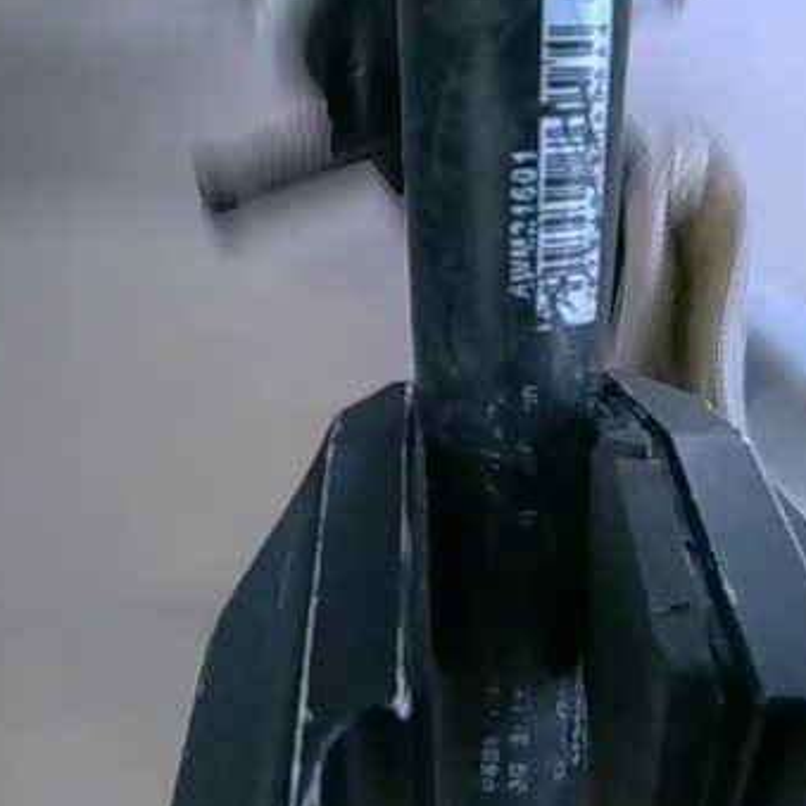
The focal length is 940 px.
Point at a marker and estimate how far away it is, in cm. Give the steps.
Location: (512, 300)
Endpoints: (414, 344), (605, 344)
Apparent size = 605 - 414 = 191 px
Physical size ≈ 1.7 cm
Depth = focal length × physical size / apparent size = 940 × 1.7 / 191 = 8.4 cm
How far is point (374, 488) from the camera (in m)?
0.076
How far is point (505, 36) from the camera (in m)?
0.073
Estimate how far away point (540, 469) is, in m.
0.082
